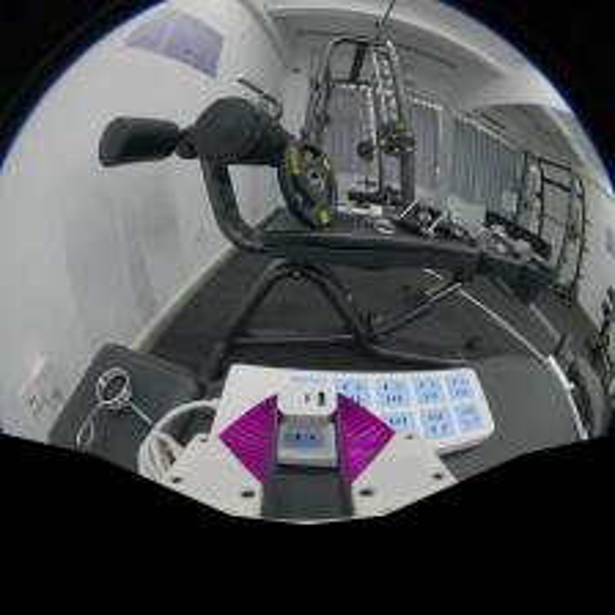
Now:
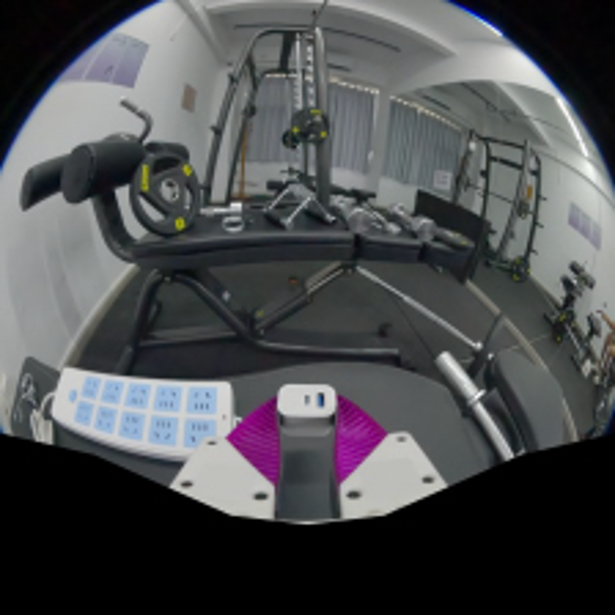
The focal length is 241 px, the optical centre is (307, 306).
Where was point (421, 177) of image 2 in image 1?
[483, 196]
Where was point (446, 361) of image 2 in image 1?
[552, 361]
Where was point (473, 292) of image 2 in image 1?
[535, 314]
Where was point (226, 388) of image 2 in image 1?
[471, 372]
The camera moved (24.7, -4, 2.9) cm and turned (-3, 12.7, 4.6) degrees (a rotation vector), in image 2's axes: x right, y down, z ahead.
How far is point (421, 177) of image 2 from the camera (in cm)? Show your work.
Match in image 1: (483, 196)
Lens distortion: too large to triangulate
Estimated depth ≈ 398.0 cm
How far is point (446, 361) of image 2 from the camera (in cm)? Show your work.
Match in image 1: (552, 361)
Lens distortion: too large to triangulate
Estimated depth ≈ 41.8 cm
